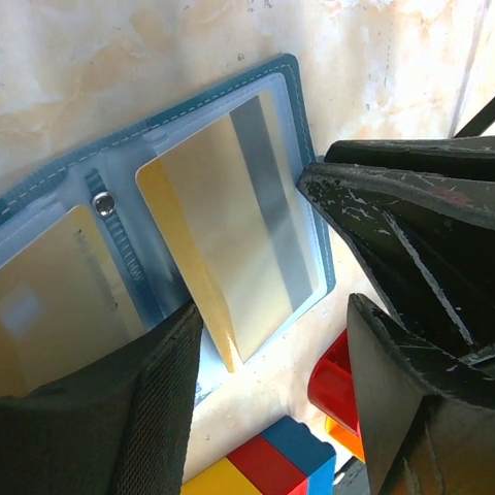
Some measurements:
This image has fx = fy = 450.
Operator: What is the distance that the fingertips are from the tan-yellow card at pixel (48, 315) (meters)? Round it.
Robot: 0.07
